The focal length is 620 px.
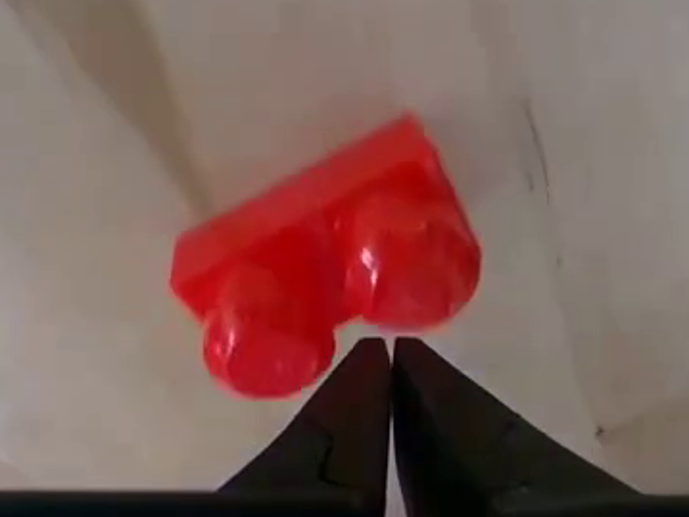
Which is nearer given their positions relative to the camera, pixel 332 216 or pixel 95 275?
pixel 332 216

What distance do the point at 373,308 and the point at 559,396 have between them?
0.107m

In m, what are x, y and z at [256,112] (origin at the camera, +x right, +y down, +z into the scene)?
(-0.019, -0.031, 0.134)

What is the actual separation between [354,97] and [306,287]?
0.141 ft

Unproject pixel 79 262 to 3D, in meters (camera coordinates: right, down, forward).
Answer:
(-0.063, 0.001, 0.147)

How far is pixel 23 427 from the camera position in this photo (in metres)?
0.173

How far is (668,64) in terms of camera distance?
0.142m

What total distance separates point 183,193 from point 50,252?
0.115 feet

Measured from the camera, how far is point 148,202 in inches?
5.57

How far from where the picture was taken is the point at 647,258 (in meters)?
0.172

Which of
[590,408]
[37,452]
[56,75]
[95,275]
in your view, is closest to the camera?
[56,75]

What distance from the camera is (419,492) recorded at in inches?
3.25

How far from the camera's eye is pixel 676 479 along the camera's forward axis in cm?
23.3

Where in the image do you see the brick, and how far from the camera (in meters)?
[323, 285], 0.129 meters

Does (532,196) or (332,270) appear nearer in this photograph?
(332,270)

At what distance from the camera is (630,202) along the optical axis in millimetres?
161

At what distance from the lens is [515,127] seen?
145 millimetres

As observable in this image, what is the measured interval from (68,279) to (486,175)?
0.104 metres
